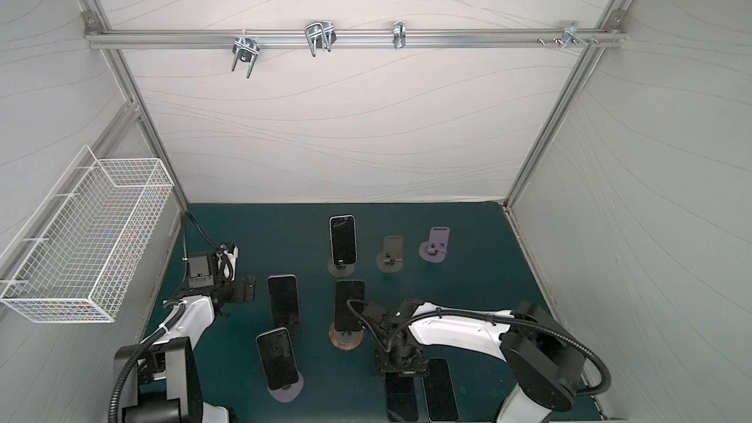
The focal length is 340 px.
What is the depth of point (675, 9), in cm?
67.9
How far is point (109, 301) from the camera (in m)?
0.595
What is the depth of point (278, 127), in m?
1.039
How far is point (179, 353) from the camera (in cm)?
45.2
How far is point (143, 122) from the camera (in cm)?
98.9
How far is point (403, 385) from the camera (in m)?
0.845
